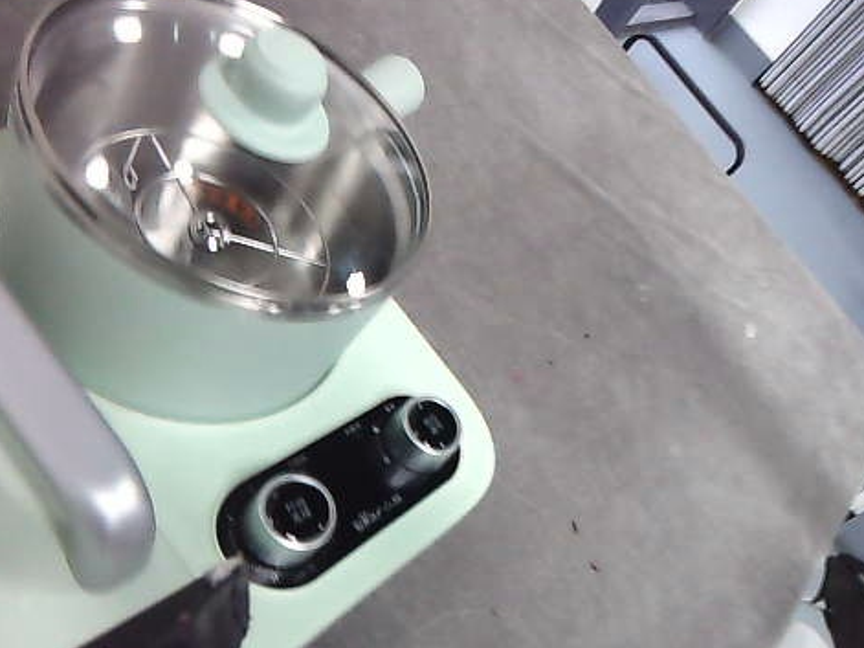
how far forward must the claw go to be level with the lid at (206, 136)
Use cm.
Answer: 21.9 centimeters
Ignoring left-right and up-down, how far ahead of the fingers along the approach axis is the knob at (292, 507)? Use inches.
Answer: 7.7 inches
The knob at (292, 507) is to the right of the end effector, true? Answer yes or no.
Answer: no
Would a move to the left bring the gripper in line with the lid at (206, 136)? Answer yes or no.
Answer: yes
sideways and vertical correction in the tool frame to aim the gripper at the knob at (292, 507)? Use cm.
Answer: left by 10.0 centimeters and down by 9.5 centimeters
